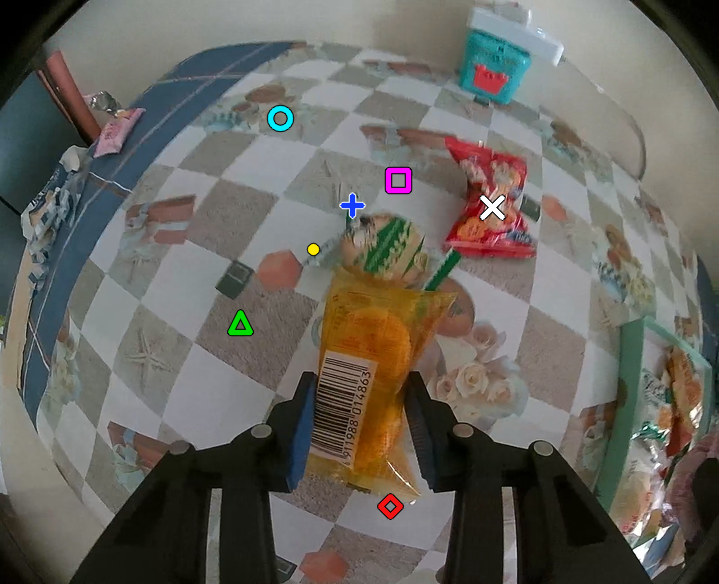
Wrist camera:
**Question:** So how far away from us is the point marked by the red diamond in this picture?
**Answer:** 5.2 inches.

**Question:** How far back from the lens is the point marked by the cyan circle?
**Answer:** 8.5 inches.

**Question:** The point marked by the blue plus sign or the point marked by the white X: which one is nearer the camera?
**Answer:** The point marked by the white X.

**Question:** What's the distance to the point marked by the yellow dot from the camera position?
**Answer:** 6.9 inches.

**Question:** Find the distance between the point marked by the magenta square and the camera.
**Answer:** 7.6 inches.

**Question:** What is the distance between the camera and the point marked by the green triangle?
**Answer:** 6.4 inches.

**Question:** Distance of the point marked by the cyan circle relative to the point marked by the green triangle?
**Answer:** 8.0 inches.

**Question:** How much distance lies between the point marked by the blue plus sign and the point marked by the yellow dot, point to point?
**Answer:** 1.7 inches.

